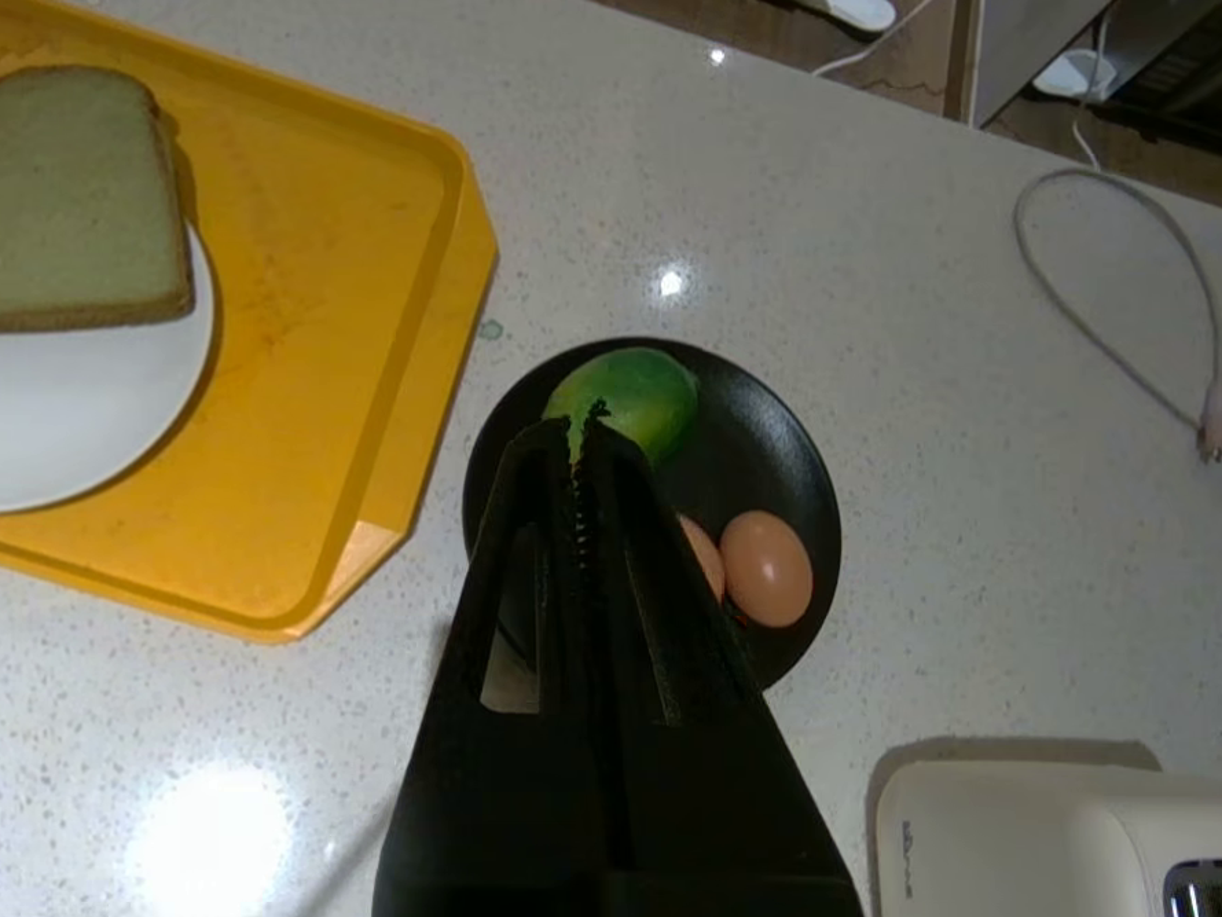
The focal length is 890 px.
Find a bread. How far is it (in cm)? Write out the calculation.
Pixel: (70, 180)
Edge pixels: (59, 66), (78, 327)
Apparent size = sqrt((78 - 59)^2 + (327 - 66)^2) = 262 px
Physical size ≈ 13.5 cm
Distance from the camera = focal length * physical size / apparent size = 890 * 13.5 / 262 = 45.9 cm
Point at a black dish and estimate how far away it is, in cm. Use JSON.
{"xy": [748, 465], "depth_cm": 48.1}
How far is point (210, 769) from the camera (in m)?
0.417
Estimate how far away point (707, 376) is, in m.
0.488
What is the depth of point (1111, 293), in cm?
56.5
